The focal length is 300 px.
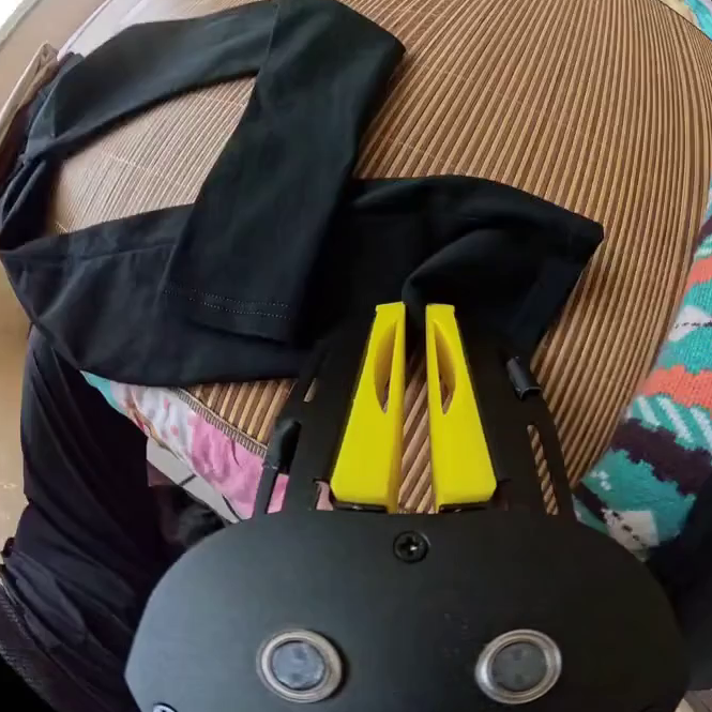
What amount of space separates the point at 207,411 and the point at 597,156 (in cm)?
34.8

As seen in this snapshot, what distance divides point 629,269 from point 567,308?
65mm

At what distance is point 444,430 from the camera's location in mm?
73

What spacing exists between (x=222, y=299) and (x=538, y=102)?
0.276 metres

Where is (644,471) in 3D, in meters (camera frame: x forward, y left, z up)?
(0.111, -0.156, -0.073)

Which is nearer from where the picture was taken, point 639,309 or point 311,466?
point 311,466

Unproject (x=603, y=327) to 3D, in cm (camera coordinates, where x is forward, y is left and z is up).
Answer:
(15.3, -16.2, 1.5)

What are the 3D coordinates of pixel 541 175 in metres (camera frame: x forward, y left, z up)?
(0.153, -0.125, 0.123)

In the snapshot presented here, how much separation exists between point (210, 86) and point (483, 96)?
0.257 metres

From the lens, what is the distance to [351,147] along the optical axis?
6.34 inches

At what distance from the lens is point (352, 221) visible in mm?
165

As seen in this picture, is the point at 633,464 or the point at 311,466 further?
the point at 633,464

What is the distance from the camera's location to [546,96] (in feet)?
0.474

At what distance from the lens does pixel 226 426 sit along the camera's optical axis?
0.200 m

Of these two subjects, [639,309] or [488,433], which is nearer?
[488,433]

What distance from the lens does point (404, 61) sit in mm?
165

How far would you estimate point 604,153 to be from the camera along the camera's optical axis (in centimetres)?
13.9

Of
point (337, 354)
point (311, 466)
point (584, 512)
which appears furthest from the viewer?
point (584, 512)

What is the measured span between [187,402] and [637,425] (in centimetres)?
30.3

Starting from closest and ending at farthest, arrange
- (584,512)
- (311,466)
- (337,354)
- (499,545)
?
(499,545)
(311,466)
(337,354)
(584,512)

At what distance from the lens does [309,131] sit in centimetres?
16.9

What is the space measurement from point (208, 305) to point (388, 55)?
228 millimetres

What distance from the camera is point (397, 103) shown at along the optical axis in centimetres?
16.8
